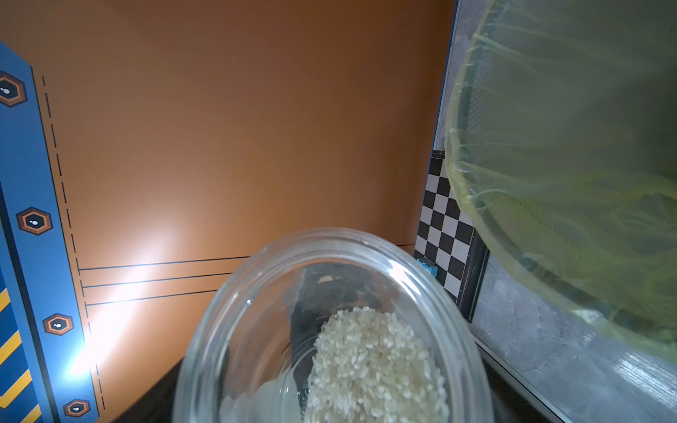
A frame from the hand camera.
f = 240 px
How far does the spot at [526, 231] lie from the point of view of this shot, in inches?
~6.6 in.
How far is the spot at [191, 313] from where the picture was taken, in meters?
~0.546 m.
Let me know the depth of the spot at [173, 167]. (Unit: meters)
~0.465 m.
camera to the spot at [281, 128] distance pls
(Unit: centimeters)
~51.2 cm.
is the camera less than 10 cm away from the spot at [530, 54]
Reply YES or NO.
NO.
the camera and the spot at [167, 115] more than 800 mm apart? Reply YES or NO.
NO.
